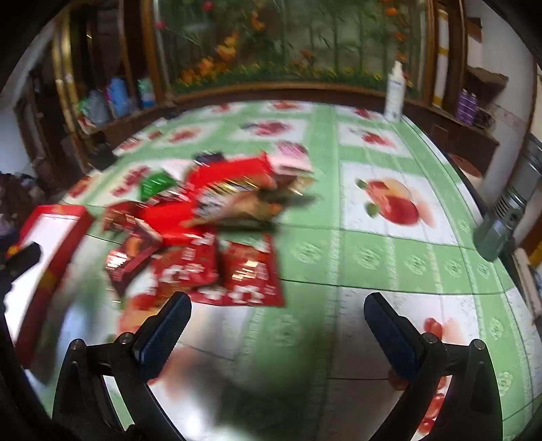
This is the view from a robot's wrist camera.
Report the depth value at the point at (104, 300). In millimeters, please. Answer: The distance between the lens and the point at (104, 300) is 143 mm.
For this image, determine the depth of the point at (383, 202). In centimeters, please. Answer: The range from the camera to the point at (383, 202) is 21.4 cm.
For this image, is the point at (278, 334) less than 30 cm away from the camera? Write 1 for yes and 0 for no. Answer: 1
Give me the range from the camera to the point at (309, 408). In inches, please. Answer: The estimated depth of the point at (309, 408) from the camera is 3.7 in.
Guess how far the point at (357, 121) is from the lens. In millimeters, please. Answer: The point at (357, 121) has a depth from the camera of 412 mm.
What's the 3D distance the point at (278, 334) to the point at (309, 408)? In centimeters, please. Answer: The estimated distance from the point at (309, 408) to the point at (278, 334) is 5.6 cm.
